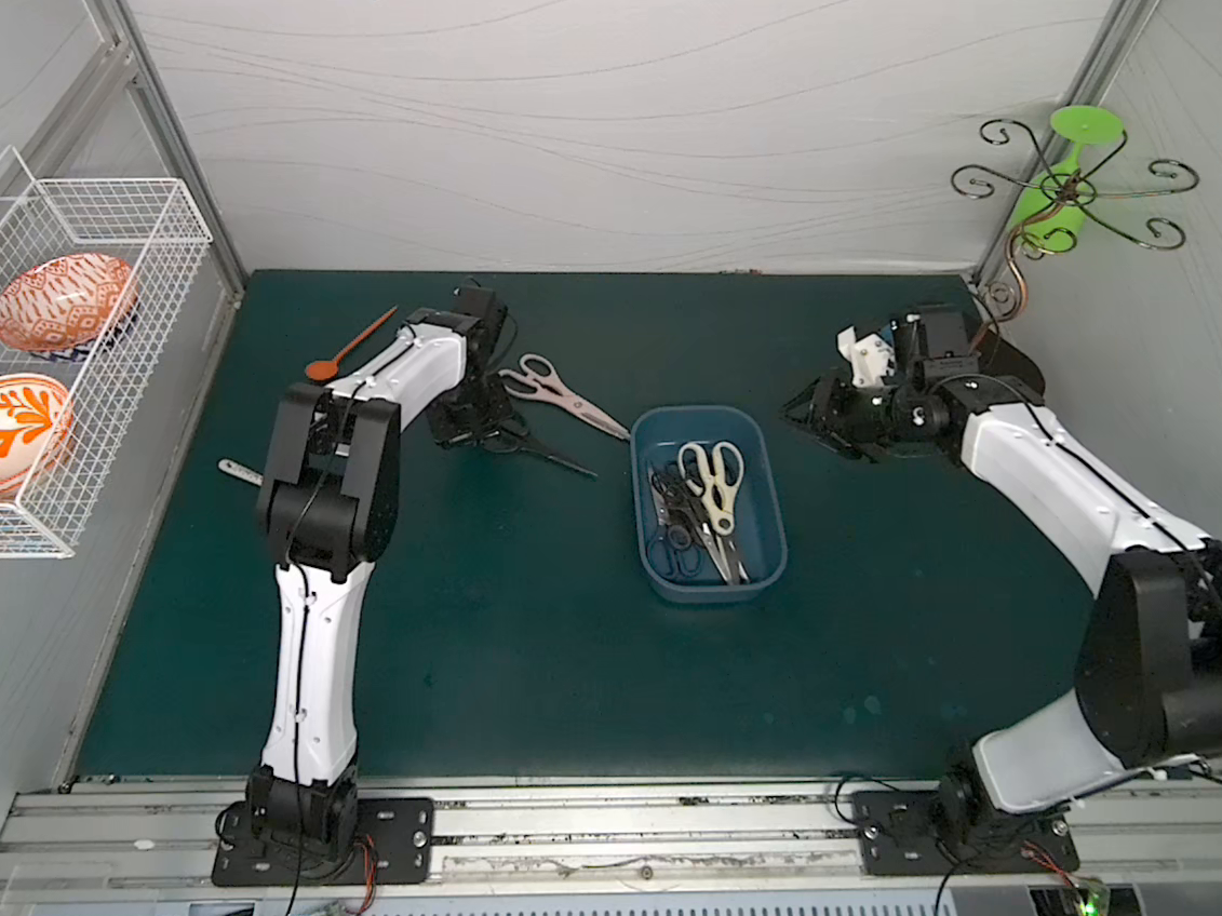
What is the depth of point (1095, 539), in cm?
50.5
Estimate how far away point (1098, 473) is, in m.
0.543
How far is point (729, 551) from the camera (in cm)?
93.9
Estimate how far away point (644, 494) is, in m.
0.995
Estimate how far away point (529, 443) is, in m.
1.044
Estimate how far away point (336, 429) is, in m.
0.635
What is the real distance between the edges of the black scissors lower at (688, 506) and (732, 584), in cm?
10.1
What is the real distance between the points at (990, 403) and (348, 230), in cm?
92.6
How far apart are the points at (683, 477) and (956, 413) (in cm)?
39.5
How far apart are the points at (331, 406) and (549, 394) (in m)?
0.485
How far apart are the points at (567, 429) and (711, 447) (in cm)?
19.3
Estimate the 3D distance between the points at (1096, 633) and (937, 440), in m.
0.214
